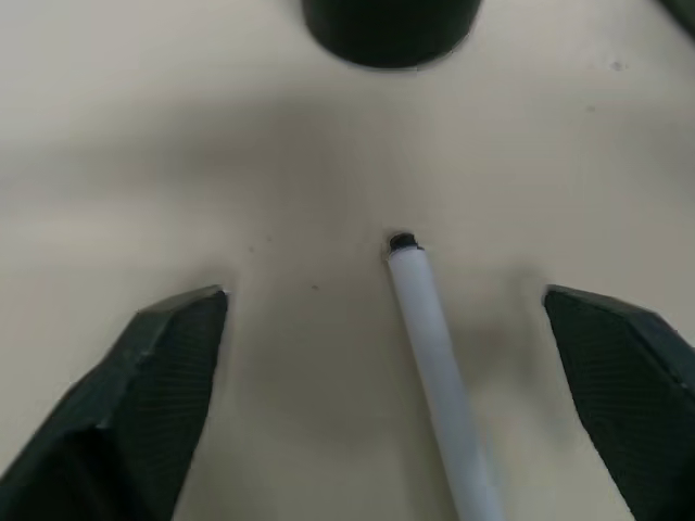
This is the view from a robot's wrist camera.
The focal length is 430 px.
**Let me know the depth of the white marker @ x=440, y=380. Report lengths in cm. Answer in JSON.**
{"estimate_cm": 9.8}

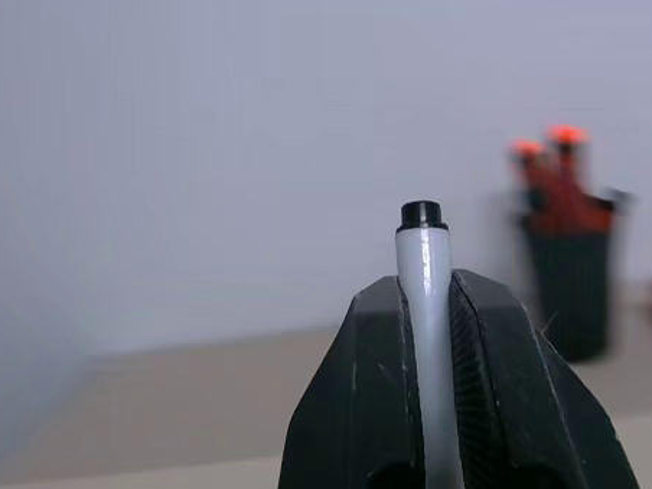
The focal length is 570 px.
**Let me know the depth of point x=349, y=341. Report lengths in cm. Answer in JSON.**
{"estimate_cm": 7.6}

